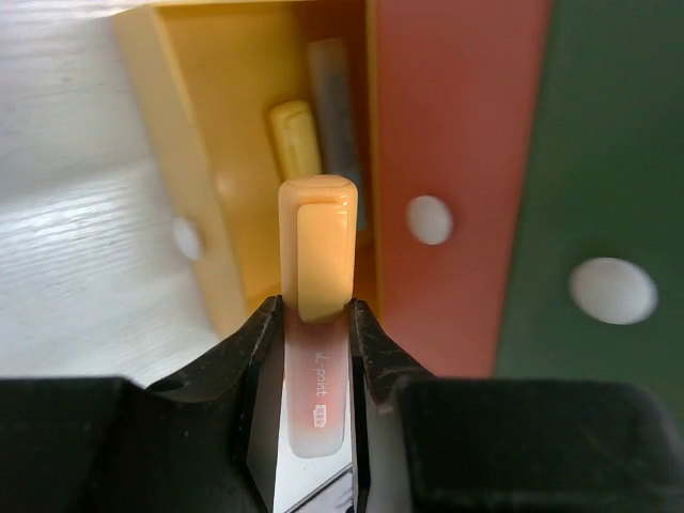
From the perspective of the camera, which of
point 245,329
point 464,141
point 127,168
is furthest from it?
point 127,168

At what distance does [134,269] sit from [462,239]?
16.8 cm

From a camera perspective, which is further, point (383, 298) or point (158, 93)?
point (383, 298)

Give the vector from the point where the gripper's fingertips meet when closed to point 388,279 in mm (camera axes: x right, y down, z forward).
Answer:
(34, -7, 74)

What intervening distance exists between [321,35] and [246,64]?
0.160 ft

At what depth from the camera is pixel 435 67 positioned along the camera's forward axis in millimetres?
152

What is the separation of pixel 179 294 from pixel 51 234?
0.242ft

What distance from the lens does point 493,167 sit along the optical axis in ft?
0.485

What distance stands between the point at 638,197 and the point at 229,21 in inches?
7.53

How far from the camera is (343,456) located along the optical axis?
0.428m

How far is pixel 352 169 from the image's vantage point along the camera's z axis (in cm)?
25.6

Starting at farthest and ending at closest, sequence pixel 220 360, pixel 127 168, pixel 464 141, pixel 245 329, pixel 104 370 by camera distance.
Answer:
pixel 104 370, pixel 127 168, pixel 464 141, pixel 245 329, pixel 220 360

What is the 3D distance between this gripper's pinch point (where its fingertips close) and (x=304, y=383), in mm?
28

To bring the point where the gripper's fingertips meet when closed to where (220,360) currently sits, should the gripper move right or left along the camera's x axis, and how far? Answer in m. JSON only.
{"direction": "left", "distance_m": 0.019}

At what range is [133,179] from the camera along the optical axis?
206mm

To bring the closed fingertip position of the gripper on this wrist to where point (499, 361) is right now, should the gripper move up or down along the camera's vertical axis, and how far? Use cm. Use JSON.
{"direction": "down", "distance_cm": 2.7}

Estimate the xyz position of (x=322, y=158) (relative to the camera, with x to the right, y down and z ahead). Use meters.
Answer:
(-0.007, -0.060, 0.246)

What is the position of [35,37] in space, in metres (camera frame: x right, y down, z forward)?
(-0.117, -0.088, 0.164)

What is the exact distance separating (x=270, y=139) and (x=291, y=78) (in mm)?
35

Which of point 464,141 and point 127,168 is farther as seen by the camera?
point 127,168

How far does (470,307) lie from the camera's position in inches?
7.22

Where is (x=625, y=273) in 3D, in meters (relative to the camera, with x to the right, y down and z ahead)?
(0.085, 0.004, 0.120)

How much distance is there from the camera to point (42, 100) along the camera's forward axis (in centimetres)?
17.2

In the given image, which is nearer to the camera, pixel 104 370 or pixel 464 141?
pixel 464 141

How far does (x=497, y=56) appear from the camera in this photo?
0.433 ft

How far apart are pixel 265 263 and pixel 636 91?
21.2cm

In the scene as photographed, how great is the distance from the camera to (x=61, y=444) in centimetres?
3.2
